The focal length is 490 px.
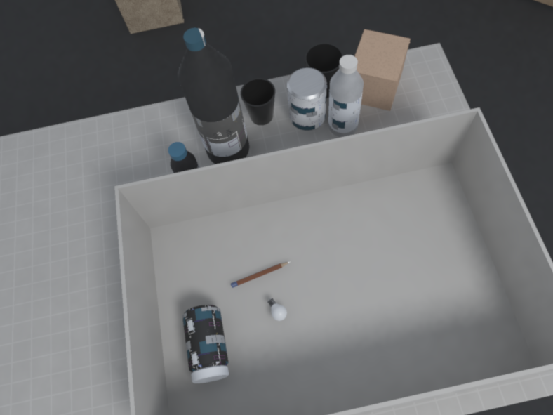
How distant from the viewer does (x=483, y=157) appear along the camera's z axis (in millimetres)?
806

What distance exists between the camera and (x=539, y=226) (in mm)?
1667

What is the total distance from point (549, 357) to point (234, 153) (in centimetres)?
62.3

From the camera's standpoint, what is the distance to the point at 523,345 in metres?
0.80

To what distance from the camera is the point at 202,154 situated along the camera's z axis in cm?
99.7

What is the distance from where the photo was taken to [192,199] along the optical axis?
865mm

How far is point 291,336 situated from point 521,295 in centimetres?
37.4

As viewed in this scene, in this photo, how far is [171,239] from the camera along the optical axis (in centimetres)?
92.0

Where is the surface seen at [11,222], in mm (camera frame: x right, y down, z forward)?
(-519, 30, 962)

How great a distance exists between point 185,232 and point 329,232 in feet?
0.88

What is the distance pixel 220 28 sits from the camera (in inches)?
84.46

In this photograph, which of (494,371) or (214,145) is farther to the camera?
(214,145)

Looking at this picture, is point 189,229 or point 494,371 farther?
point 189,229

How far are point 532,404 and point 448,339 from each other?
0.86 m

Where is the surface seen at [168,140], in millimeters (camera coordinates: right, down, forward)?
(-223, -139, 1017)

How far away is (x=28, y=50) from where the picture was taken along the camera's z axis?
85.51 inches

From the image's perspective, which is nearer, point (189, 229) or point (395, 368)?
point (395, 368)

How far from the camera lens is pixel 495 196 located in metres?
0.80

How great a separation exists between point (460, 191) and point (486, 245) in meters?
0.11

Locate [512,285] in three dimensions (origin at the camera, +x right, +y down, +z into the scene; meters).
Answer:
(0.385, 0.127, 0.804)

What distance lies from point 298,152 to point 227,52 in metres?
1.43
